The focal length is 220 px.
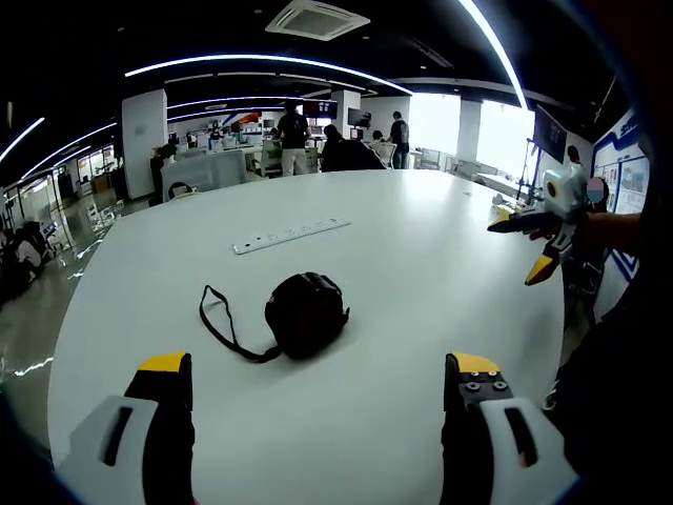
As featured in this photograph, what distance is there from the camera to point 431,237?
1.719 feet

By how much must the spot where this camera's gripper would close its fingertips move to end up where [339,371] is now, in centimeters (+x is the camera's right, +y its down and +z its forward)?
(0.6, 7.1, 10.6)

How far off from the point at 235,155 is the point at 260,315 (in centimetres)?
97.0

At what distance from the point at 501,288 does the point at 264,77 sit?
6.319m

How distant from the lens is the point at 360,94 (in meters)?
5.485

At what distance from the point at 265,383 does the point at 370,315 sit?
16.8cm

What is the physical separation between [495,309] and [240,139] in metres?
5.571

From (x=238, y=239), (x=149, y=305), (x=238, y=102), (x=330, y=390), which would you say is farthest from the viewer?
(x=238, y=102)

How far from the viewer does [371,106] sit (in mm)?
5890

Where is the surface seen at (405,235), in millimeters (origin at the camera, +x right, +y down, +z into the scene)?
(186, -50, 525)

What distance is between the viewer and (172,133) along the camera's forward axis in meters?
4.275

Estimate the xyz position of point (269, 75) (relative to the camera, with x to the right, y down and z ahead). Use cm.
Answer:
(-147.1, -437.8, 392.2)

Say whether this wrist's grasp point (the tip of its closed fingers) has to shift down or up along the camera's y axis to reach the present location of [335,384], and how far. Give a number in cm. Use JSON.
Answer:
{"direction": "down", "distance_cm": 8.0}

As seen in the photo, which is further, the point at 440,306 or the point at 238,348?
the point at 440,306

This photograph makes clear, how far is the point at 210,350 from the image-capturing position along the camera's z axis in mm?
228

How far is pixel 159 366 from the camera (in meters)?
0.072

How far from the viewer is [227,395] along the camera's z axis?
0.601 feet

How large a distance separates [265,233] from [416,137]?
6.216 metres

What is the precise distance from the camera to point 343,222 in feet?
1.843

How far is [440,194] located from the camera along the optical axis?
95.6 cm

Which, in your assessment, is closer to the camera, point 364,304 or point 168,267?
point 364,304

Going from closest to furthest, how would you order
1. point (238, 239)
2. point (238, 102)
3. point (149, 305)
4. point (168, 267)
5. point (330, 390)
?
1. point (330, 390)
2. point (149, 305)
3. point (168, 267)
4. point (238, 239)
5. point (238, 102)

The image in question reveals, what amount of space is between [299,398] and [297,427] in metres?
0.034

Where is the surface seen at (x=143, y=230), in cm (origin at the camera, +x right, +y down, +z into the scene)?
(-58.5, -7.6, 50.9)

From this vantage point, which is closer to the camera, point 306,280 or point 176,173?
point 306,280

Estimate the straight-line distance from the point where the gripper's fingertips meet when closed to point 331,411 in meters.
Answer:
0.116

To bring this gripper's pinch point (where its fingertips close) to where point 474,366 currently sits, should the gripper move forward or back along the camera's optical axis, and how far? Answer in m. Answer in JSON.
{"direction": "back", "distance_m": 0.035}
